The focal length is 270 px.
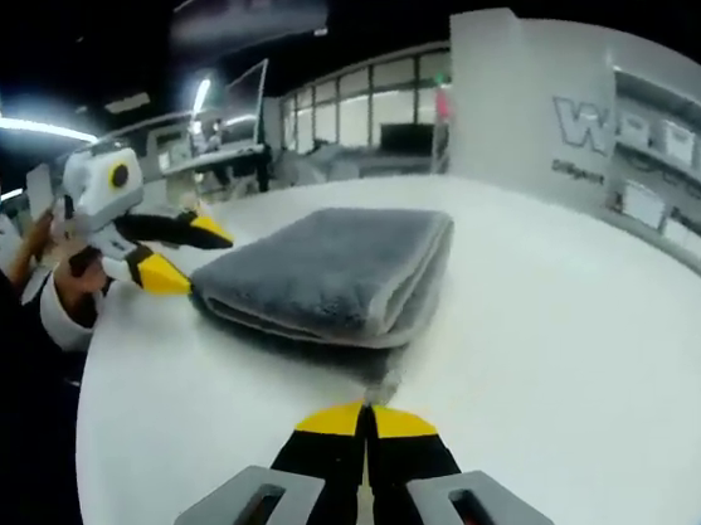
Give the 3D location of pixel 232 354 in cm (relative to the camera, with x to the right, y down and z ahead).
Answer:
(-8.4, 6.3, 16.7)

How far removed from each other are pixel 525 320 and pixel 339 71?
17.575ft

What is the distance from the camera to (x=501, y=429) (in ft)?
0.352

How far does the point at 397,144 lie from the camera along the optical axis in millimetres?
3522

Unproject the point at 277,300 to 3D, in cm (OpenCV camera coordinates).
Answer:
(-4.2, 2.1, 14.8)

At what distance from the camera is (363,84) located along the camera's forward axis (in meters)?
3.923

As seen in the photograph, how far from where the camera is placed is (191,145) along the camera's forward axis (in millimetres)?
4279

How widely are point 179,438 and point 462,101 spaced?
3234mm

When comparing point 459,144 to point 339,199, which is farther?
point 459,144

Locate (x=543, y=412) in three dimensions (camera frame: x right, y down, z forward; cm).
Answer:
(11.6, 8.8, 11.1)

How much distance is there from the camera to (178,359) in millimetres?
157

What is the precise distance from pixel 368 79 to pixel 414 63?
37.34 inches

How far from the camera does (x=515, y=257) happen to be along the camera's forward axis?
31.1cm

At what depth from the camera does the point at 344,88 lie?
166.24 inches

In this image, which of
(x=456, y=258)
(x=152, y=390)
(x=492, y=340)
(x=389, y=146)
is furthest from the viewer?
(x=389, y=146)

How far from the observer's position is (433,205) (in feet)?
1.776

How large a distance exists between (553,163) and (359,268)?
9.229ft

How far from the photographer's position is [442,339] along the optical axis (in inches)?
7.08

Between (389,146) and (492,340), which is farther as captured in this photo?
(389,146)

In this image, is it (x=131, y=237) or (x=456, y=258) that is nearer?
(x=131, y=237)

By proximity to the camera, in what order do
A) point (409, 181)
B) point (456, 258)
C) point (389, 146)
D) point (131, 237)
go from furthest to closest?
point (389, 146)
point (409, 181)
point (456, 258)
point (131, 237)

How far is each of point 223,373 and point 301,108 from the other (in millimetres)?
5949

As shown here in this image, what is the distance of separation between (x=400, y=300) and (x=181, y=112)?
5815mm
